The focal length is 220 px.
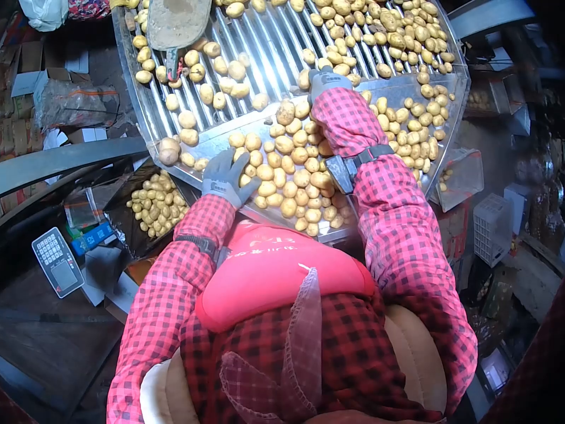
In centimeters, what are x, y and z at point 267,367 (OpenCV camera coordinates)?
(-0.8, 10.4, 11.9)

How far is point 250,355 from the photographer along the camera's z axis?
0.130m

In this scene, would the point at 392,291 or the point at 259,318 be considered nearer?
the point at 259,318

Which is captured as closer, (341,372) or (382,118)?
(341,372)

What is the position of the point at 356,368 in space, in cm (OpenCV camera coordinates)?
(5.1, 10.2, 11.0)

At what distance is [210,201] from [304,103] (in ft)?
1.034

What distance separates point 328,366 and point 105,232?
1014mm

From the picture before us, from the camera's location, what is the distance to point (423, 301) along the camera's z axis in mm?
188

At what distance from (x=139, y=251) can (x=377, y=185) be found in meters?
0.905

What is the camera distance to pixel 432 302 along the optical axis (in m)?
0.178

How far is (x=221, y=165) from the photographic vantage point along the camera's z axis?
1.614 feet

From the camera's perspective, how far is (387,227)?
290 millimetres

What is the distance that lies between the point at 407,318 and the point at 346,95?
0.360m

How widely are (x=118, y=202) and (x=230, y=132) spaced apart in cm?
63.2

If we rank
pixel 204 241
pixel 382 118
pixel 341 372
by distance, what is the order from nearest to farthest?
pixel 341 372, pixel 204 241, pixel 382 118

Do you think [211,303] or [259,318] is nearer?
[259,318]

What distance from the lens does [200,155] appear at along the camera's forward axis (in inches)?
20.92

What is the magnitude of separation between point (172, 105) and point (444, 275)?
649mm

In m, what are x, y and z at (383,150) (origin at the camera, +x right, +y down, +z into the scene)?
(0.174, -0.103, 0.335)

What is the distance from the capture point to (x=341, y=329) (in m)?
0.142

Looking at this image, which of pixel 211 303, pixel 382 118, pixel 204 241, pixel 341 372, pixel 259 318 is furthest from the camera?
pixel 382 118

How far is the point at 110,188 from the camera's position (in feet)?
3.050

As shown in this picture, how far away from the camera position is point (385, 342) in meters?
0.133
